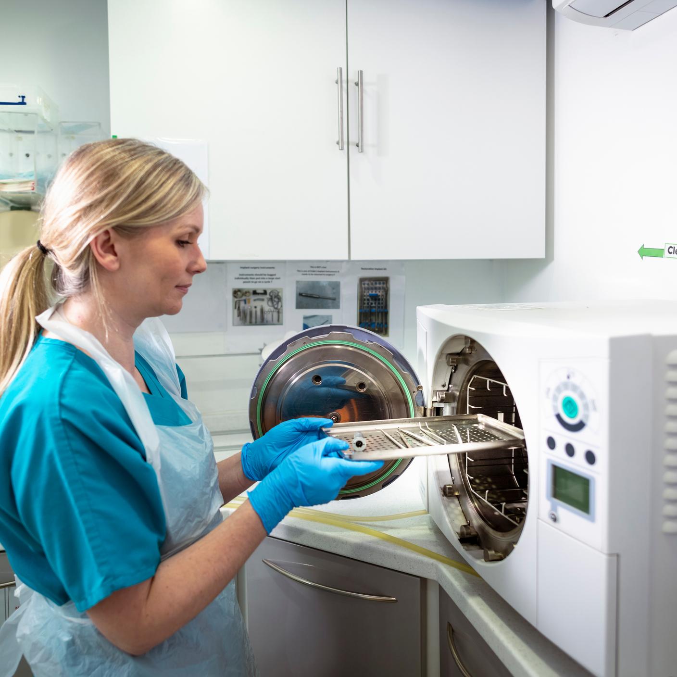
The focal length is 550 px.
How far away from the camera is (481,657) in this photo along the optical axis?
3.03 ft

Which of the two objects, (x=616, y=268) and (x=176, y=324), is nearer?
(x=616, y=268)

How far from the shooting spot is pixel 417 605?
3.59ft

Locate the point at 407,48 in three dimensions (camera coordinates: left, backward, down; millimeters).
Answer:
(-189, -1499, -786)

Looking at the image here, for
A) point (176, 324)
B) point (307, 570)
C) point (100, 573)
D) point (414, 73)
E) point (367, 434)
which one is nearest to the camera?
point (100, 573)

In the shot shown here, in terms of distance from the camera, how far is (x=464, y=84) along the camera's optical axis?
5.06 feet

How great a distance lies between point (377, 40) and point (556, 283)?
866mm

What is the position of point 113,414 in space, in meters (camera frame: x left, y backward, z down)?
(0.29, -0.72, 0.10)

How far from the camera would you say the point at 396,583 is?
1103 mm

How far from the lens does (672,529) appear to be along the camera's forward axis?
2.04ft

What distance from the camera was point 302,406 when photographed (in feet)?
3.87

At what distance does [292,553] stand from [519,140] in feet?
4.18

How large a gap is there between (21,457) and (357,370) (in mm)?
651

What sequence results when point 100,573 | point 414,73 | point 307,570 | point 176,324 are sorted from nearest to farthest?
1. point 100,573
2. point 307,570
3. point 414,73
4. point 176,324

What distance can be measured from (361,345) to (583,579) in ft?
2.03

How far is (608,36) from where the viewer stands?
1.39 meters

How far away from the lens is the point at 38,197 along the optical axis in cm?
155

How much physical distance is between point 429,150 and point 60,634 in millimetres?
1375

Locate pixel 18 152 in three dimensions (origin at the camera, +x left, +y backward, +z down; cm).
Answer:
(88, -152, -51)

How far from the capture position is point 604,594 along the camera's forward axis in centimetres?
61

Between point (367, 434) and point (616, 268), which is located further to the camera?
point (616, 268)

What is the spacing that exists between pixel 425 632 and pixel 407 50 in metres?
1.42

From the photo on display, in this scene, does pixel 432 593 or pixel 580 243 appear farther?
pixel 580 243
